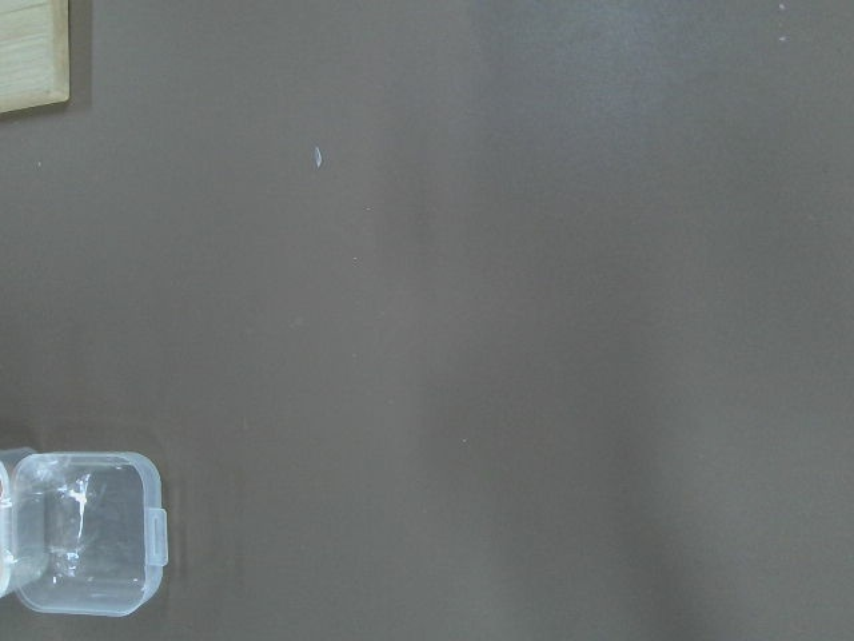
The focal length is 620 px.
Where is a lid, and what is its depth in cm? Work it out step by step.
Position in the image: (90, 554)
Endpoints: (89, 453), (89, 613)
Size in the image = 613 − 453 = 160 px
Physical size ≈ 10.3 cm
Depth = focal length × physical size ÷ size in the image = 620 × 10.3 ÷ 160 = 39.9 cm
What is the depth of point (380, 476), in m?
0.376
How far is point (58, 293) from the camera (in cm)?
44.4
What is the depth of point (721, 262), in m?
0.327
